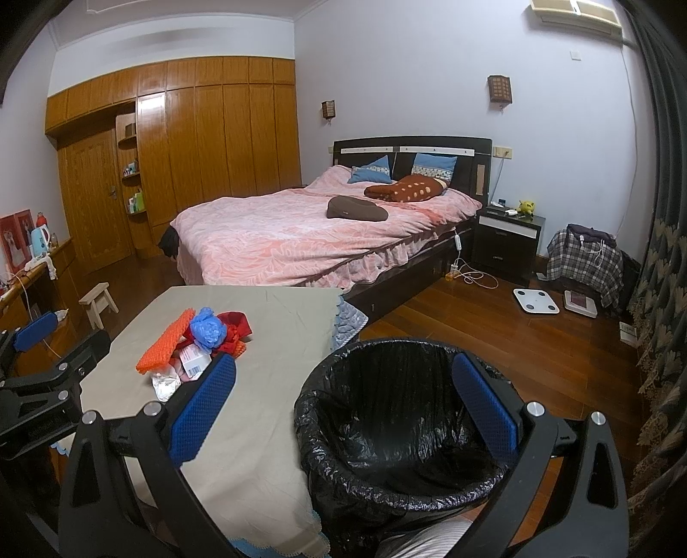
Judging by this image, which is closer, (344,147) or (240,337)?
(240,337)

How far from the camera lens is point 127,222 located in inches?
99.66

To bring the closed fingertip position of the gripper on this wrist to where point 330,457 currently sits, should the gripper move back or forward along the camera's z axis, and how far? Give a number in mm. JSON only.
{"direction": "forward", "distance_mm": 124}

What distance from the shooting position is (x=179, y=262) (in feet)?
5.657

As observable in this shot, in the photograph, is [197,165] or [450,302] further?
[197,165]

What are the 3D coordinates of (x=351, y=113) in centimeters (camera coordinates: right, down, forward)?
(8.3, -196.8, 263.6)

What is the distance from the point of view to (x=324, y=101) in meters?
2.754

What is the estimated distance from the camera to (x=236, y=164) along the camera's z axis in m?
3.017

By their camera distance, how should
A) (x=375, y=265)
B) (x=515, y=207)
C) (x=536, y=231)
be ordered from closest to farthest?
(x=375, y=265) → (x=536, y=231) → (x=515, y=207)

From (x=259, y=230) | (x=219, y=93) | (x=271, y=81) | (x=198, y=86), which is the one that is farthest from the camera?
(x=271, y=81)

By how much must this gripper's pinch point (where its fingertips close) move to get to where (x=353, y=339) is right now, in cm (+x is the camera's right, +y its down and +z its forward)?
(2.5, 13.3, 62.9)

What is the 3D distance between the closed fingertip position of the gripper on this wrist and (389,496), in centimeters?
20.1

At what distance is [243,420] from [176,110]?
346.7cm

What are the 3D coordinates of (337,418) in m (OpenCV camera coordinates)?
(-0.012, 0.230, 0.401)

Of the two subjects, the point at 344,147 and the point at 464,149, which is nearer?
the point at 464,149

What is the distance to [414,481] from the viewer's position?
1.109 ft

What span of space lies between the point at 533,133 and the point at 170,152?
3.693 meters

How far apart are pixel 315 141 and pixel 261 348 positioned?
345.5 cm

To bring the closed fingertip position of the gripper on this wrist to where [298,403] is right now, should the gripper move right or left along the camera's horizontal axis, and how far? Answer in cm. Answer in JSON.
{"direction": "left", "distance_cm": 6.5}

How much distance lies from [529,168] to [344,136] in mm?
2144

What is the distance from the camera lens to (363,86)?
235.4 cm

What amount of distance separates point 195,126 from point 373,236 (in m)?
2.877

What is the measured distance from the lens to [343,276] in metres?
1.149

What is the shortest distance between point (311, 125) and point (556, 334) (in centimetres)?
363.3

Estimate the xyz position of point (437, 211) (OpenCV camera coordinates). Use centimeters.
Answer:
(58.0, -44.2, 154.1)

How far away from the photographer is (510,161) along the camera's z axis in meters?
1.637

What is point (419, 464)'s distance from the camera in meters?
0.377
